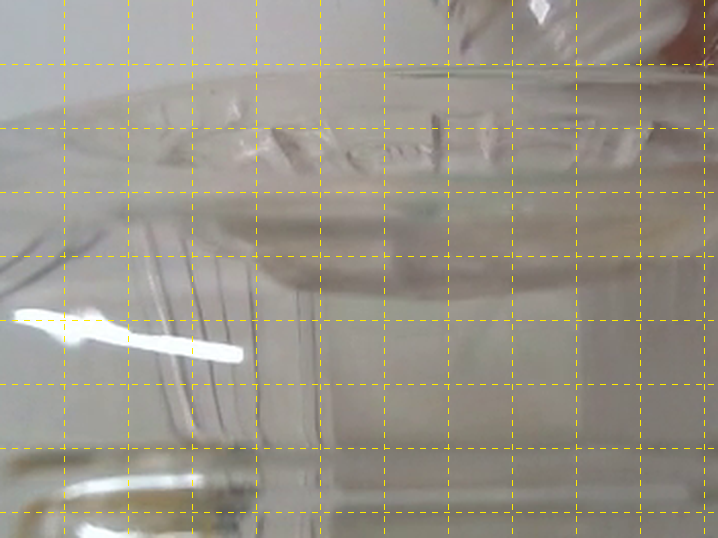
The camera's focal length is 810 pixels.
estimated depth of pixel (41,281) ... 16.8 cm
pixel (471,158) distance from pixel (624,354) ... 5.6 cm
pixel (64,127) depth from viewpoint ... 17.4 cm
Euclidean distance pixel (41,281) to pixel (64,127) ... 3.2 cm
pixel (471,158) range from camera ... 18.1 cm
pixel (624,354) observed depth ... 16.9 cm
